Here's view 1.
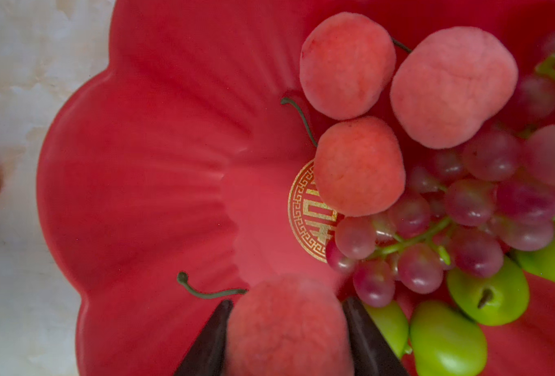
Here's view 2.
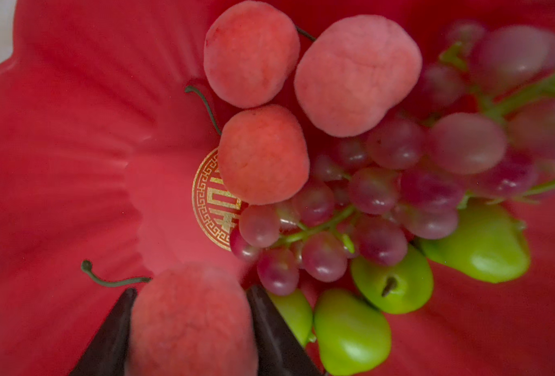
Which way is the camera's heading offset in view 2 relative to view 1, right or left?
Right.
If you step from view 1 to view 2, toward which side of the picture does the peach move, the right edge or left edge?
Left edge.
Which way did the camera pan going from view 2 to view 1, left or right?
Left.
